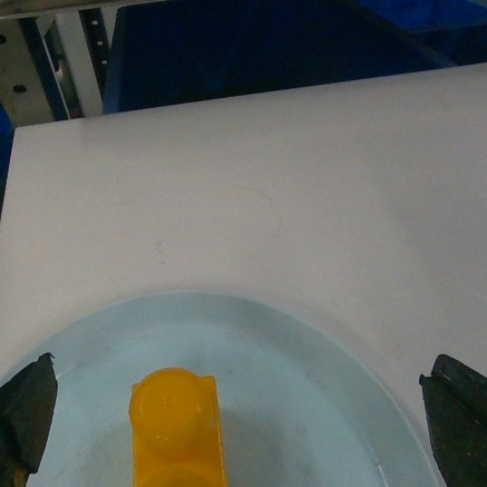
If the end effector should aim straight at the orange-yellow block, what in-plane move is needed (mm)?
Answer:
left by 14 mm / down by 48 mm
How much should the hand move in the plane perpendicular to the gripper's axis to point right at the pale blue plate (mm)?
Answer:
right by 43 mm / down by 82 mm
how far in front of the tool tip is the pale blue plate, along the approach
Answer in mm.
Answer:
47 mm
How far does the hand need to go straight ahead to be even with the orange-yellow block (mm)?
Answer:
16 mm
